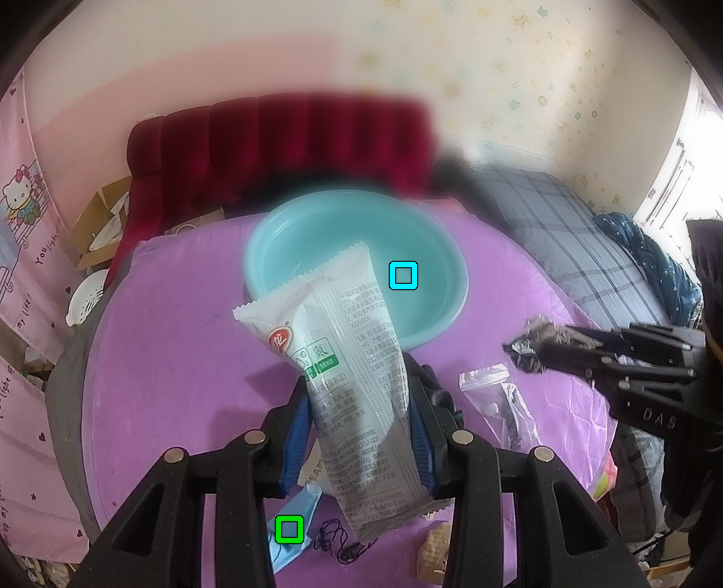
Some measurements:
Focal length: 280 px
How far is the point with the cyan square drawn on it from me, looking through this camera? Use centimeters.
~42.9 cm.

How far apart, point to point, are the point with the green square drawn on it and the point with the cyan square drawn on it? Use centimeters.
~37.5 cm.

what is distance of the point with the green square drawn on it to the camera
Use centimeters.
~20.1 cm.

